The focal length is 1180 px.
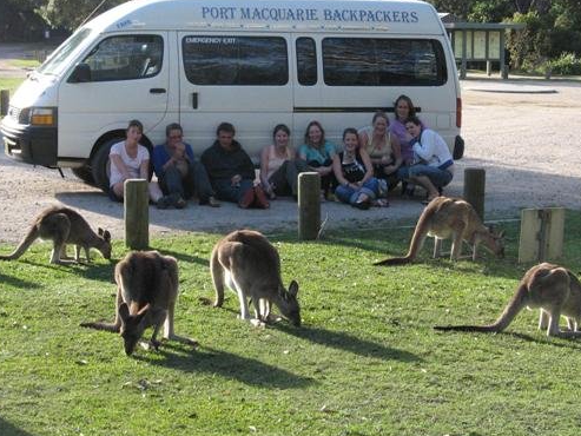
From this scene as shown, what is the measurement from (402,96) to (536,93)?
25.8m

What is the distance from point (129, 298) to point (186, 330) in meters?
0.77

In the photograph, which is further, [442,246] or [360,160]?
[360,160]

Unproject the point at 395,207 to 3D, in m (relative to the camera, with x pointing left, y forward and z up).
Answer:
(-1.46, 16.43, 0.14)

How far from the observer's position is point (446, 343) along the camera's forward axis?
9.51 metres

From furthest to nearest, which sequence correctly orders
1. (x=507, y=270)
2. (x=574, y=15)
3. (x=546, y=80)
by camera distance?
(x=574, y=15) > (x=546, y=80) > (x=507, y=270)

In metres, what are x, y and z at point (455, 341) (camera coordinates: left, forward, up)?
(-1.34, 9.59, -1.00)

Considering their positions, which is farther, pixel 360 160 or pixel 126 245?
pixel 360 160

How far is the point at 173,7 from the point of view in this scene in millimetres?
16988

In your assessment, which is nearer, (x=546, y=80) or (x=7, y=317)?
(x=7, y=317)

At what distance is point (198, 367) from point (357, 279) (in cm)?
335

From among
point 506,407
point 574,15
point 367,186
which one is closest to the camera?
point 506,407

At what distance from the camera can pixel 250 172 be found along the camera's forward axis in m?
16.4

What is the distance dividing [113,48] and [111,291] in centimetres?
645

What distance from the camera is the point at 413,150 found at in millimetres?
16969

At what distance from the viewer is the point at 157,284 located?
8.99 metres

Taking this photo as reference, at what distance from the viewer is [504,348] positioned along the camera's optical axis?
9.39m

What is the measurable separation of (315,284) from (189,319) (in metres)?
1.85

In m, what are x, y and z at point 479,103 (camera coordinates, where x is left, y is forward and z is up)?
(-5.89, 36.84, 3.59)

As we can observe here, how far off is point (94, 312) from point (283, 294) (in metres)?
1.68

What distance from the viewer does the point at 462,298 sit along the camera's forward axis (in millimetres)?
11045

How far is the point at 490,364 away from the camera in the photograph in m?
8.90

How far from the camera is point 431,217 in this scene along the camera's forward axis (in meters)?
12.4
